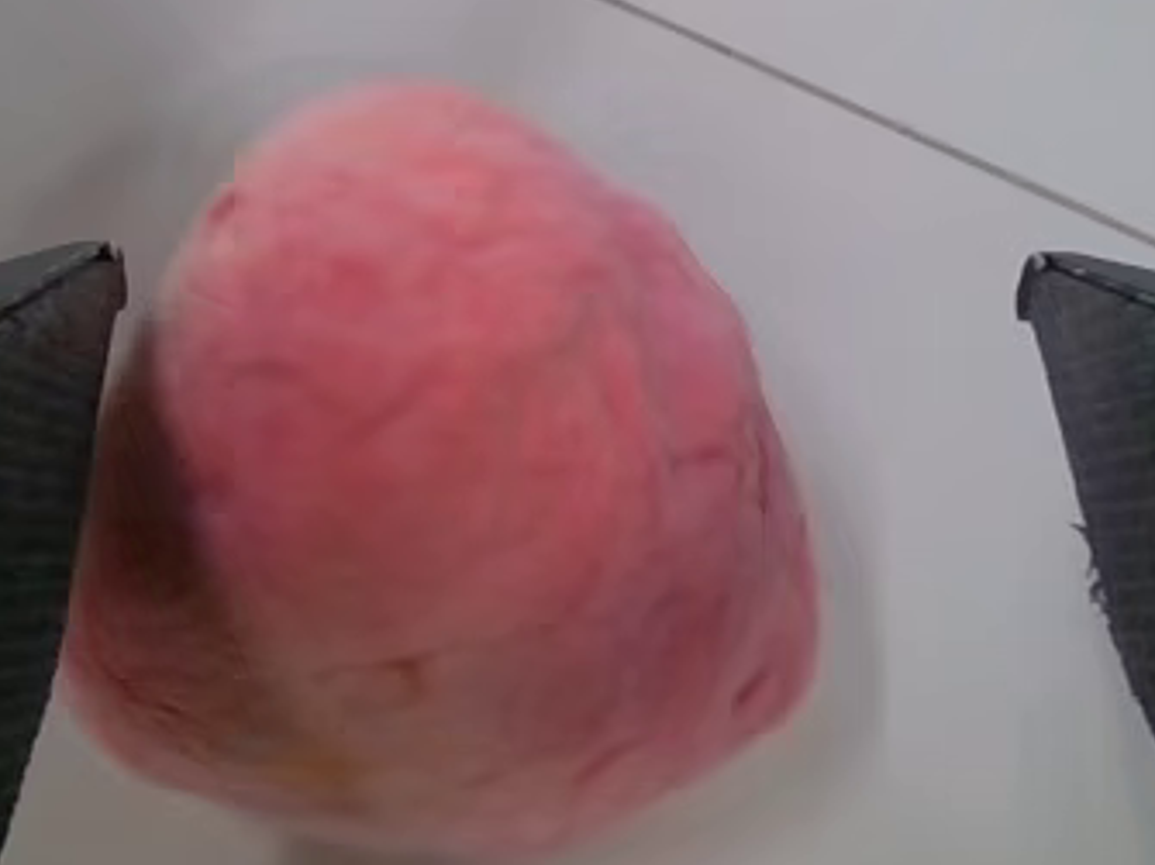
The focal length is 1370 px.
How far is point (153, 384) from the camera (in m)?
0.095
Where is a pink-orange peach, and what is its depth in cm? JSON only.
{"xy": [456, 511], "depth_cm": 8.6}
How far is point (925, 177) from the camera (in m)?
0.195
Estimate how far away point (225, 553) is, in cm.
9.0
